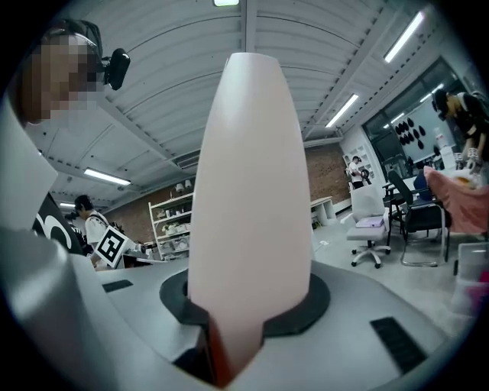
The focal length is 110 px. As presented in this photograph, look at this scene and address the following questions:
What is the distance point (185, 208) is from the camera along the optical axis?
2938mm

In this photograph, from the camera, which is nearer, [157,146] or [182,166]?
[157,146]

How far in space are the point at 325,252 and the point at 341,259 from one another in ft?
1.335

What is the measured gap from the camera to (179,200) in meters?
2.965

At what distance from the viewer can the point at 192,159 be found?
2.804 meters

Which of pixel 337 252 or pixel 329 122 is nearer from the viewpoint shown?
pixel 337 252

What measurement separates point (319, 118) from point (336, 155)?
2.157m

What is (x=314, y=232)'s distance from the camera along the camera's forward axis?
9.416ft

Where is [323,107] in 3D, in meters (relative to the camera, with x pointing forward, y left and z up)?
(2.145, -1.940, 2.151)

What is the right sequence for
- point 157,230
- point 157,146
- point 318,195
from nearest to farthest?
point 157,146, point 157,230, point 318,195

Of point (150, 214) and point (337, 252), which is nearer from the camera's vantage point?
point (337, 252)

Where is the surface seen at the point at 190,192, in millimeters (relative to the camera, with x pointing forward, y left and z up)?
(3222, 1648, 67)

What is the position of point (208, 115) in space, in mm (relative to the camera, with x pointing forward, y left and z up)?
(1920, 721, 1520)

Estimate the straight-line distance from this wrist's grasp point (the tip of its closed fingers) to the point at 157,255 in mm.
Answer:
4055

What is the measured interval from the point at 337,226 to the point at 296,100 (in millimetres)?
3253

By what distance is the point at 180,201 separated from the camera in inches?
118.69

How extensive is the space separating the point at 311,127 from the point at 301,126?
11.02 inches

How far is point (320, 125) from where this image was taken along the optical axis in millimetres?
3071

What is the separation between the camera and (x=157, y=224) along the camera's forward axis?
3090 millimetres

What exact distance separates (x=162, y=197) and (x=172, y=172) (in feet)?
3.041

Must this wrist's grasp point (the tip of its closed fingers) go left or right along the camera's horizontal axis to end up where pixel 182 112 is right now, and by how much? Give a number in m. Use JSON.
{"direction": "left", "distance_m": 1.089}

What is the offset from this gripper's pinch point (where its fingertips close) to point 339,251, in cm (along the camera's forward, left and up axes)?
(142.8, -162.0, -93.2)

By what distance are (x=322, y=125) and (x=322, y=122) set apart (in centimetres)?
12.9

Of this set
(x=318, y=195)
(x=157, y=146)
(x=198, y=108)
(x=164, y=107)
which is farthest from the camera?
(x=318, y=195)

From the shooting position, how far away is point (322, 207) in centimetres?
296.7

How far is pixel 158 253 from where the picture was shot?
8.908ft

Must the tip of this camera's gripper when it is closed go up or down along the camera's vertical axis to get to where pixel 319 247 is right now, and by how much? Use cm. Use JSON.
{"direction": "down", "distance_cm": 103.7}
